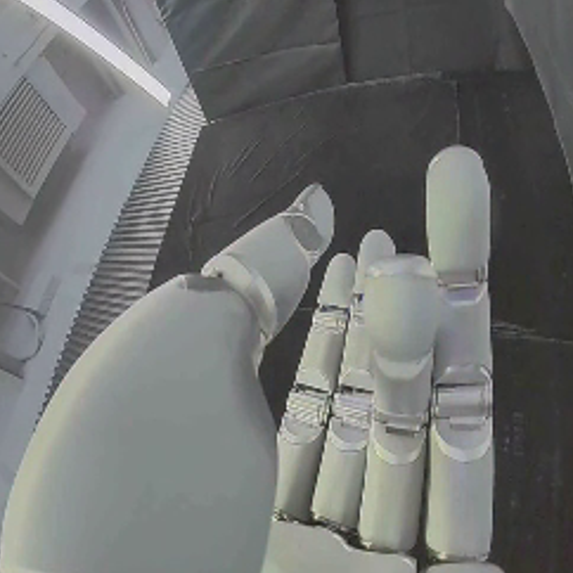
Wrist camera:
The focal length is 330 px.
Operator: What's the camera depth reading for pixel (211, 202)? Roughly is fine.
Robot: 112 cm
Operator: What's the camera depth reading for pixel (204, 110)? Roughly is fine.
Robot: 134 cm
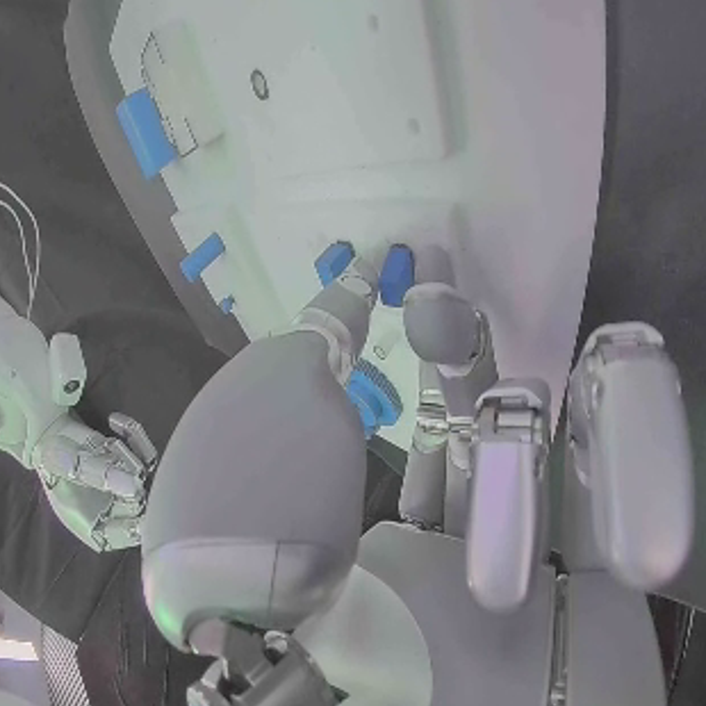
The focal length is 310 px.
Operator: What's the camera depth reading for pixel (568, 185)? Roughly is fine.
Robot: 8 cm
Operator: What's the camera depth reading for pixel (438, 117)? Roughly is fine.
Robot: 9 cm
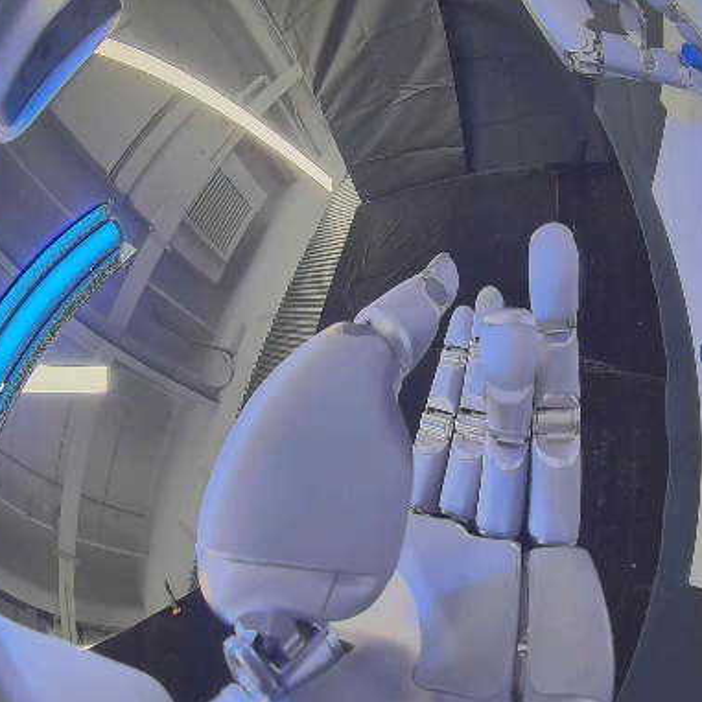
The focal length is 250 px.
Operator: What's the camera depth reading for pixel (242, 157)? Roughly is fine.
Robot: 169 cm
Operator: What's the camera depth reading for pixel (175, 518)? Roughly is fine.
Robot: 142 cm
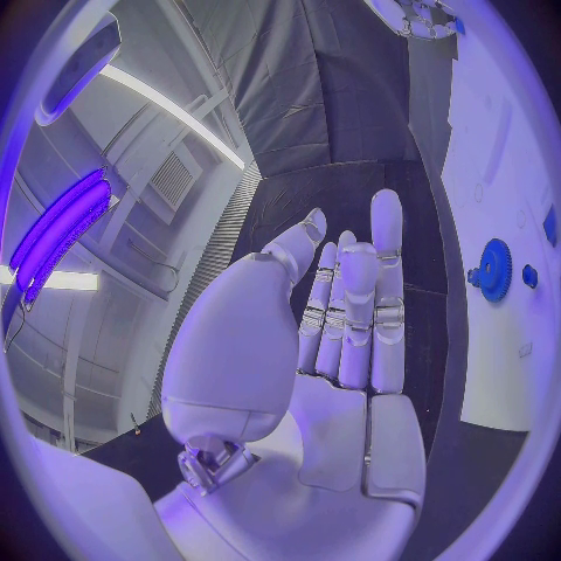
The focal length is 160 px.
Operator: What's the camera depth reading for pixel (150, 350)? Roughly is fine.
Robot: 130 cm
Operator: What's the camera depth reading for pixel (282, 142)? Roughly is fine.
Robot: 106 cm
